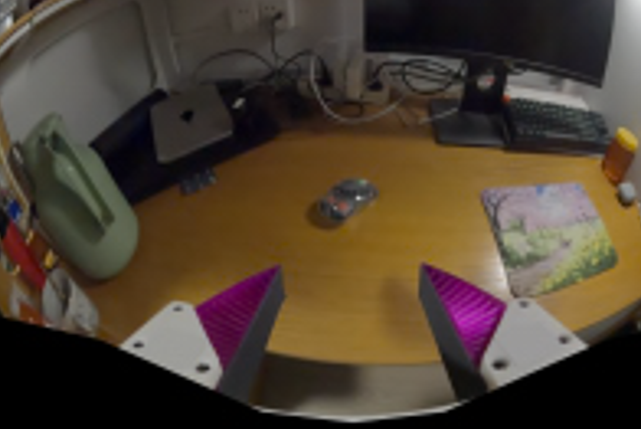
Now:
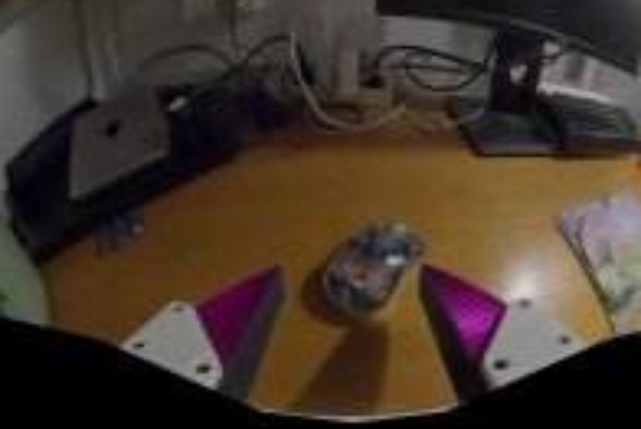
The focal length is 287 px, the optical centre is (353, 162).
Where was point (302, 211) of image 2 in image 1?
[314, 171]
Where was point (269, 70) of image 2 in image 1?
[301, 74]
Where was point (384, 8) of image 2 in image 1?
[369, 47]
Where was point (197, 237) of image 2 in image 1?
[252, 184]
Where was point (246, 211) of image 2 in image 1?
[282, 170]
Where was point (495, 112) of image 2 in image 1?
[465, 112]
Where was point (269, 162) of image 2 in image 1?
[298, 141]
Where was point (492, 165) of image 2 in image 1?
[446, 151]
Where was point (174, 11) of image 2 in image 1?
[225, 24]
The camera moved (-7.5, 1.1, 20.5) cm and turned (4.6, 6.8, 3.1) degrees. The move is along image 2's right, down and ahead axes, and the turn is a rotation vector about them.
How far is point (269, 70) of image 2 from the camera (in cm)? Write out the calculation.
Match in image 1: (301, 74)
Lens distortion: too large to triangulate
Depth by eye ≈ 54.2 cm
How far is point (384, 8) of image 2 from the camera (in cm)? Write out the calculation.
Match in image 1: (369, 47)
Lens distortion: too large to triangulate
Depth by eye ≈ 29.3 cm
